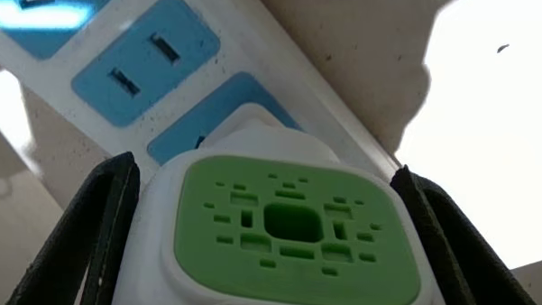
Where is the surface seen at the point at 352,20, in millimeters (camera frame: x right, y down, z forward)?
(27, -44, 206)

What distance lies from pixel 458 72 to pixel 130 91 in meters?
0.117

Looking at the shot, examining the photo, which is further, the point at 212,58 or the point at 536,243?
the point at 536,243

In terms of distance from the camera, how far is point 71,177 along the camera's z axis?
0.221 m

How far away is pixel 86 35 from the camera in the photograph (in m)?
0.180

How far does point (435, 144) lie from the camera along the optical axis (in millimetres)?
233

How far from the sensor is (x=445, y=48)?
0.215 m

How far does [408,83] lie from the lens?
220mm

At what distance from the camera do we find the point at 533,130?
9.27 inches

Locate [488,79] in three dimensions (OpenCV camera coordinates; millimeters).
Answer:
(78, -26, 223)

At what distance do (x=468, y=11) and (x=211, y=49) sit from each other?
3.50 inches

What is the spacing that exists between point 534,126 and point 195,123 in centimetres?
13.1

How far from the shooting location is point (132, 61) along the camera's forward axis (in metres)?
0.186

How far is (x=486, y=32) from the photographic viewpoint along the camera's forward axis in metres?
0.214

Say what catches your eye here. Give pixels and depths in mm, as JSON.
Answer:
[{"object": "power strip", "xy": [142, 53], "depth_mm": 186}]

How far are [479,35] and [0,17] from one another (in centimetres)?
15.8
